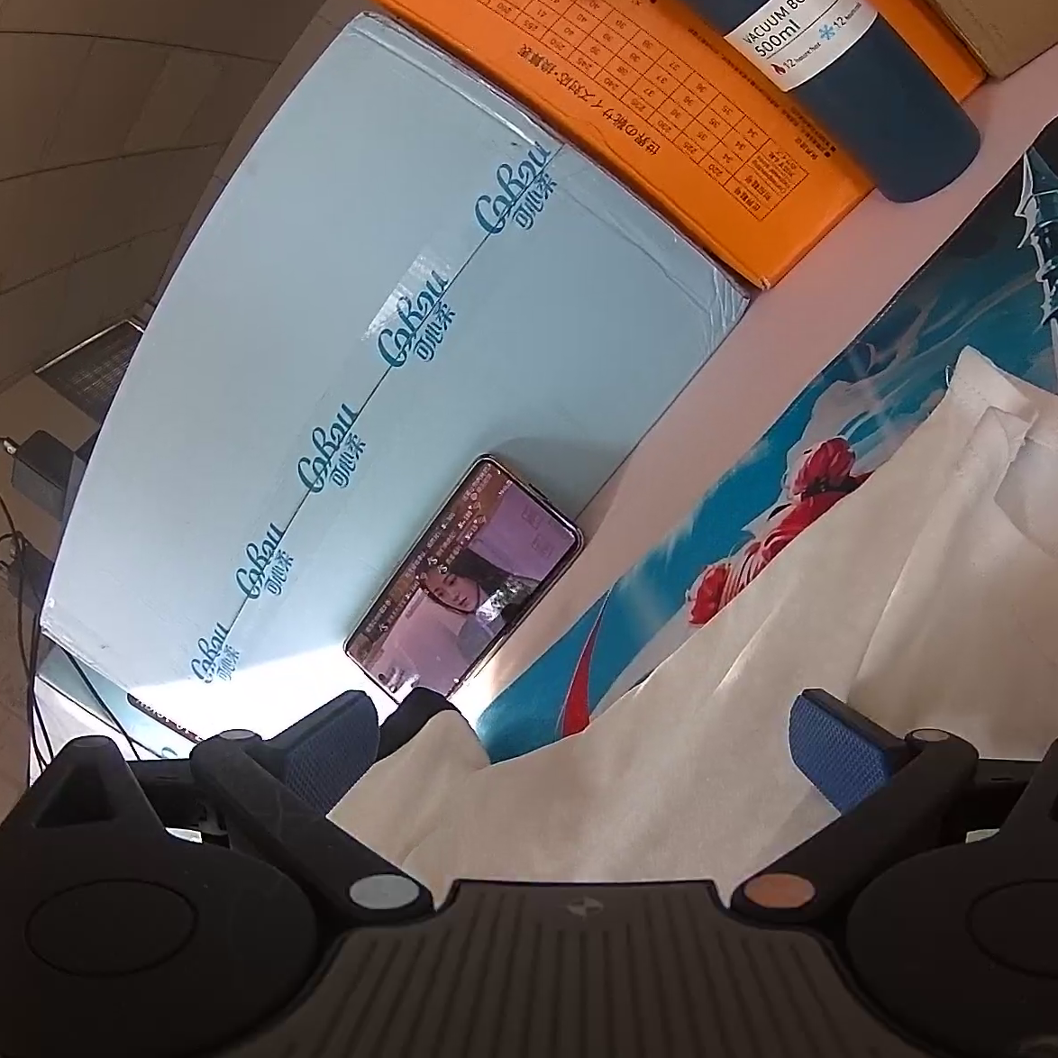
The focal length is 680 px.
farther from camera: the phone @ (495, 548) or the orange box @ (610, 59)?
The phone is further away.

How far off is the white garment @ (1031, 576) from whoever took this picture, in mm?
Close to 123mm.

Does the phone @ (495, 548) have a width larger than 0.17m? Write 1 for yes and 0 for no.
0

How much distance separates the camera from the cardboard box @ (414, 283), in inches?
It's about 13.0in away.

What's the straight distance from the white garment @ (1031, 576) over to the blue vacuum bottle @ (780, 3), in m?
Just about 0.249m.

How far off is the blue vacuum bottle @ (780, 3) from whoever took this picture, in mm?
About 208mm from the camera.

